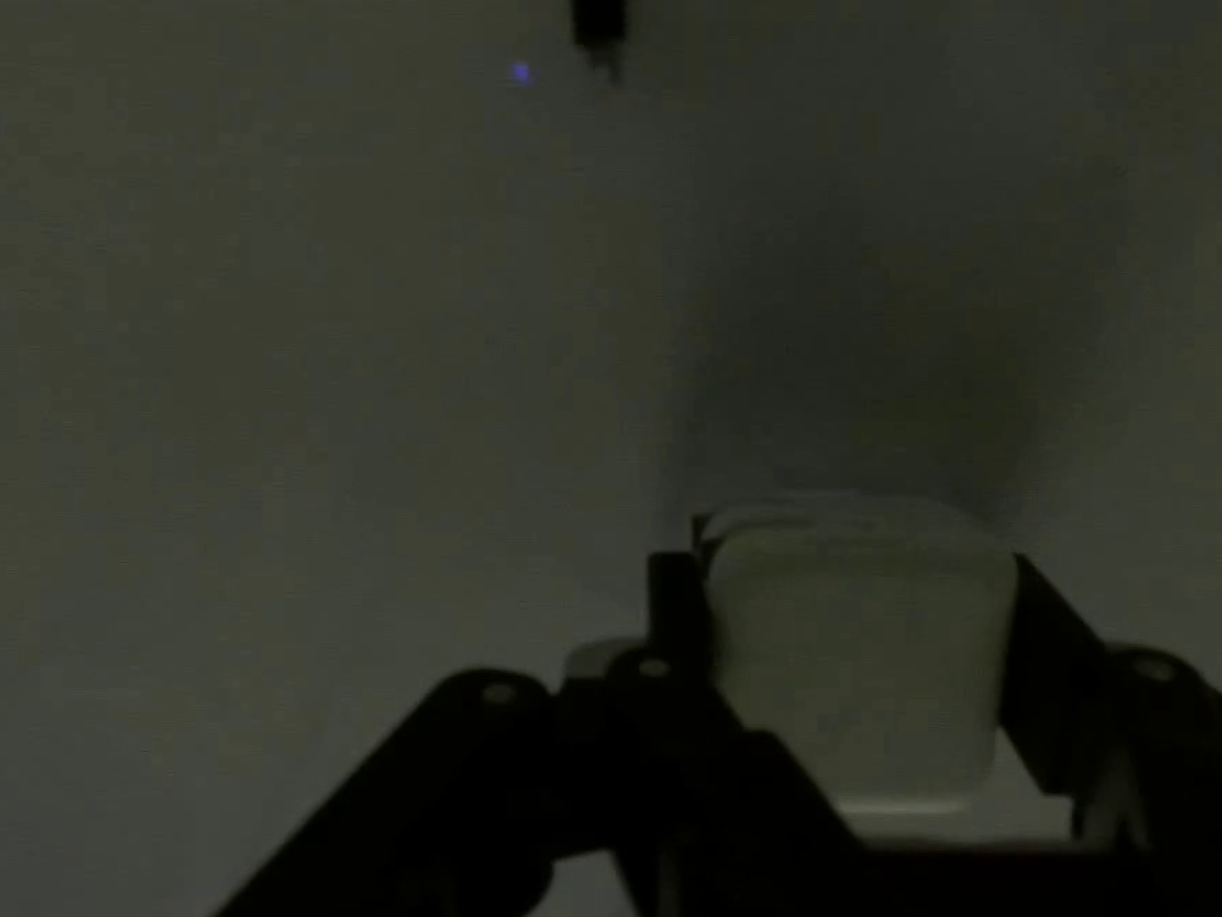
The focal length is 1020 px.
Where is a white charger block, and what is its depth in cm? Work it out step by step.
Location: (862, 584)
Edges: (855, 497), (880, 816)
Size in pixels = sqrt((880 - 855)^2 + (816 - 497)^2) = 320 px
Physical size: about 4.9 cm
Distance = focal length * physical size / size in pixels = 1020 * 4.9 / 320 = 15.6 cm
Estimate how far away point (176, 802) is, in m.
0.20
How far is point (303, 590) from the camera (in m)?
0.18
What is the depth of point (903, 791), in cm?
15.3
